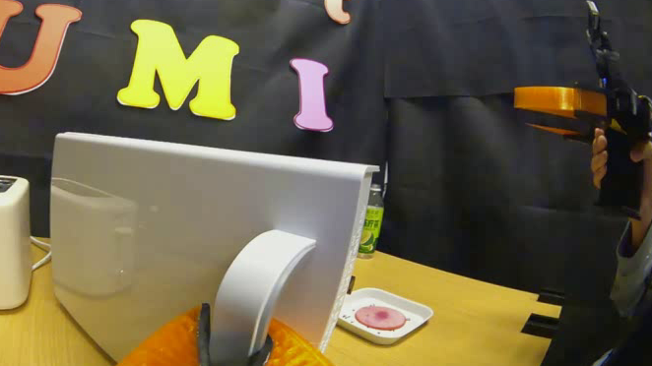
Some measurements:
I want the depth gap: how far behind the point at x=103, y=91 is the point at x=388, y=172?
A) 0.698 m
B) 1.068 m
=> A
Where along the depth axis is the point at x=489, y=248, counting from the camera?
A) 1.048 m
B) 0.246 m
C) 0.119 m
D) 0.508 m
=> A
What's the camera's distance to the point at x=442, y=197?
A) 0.135 m
B) 0.567 m
C) 0.277 m
D) 1.160 m
=> D
Estimate the camera's range to the point at x=355, y=143.
A) 0.824 m
B) 1.178 m
=> B
What distance separates the point at x=456, y=139 from the camera?
A) 1.761 m
B) 1.143 m
=> B
Work out how far the point at x=224, y=67 is from the camera's viewpoint.
A) 0.435 m
B) 0.792 m
=> B
I need the actual distance from the point at x=388, y=172 to the point at x=224, y=67, not the on-screen one.
A) 0.777 m
B) 0.382 m
=> A
In three-dimensional space, how far apart are the point at x=442, y=197 and the point at x=355, y=143?
A) 0.217 m
B) 0.413 m
=> B
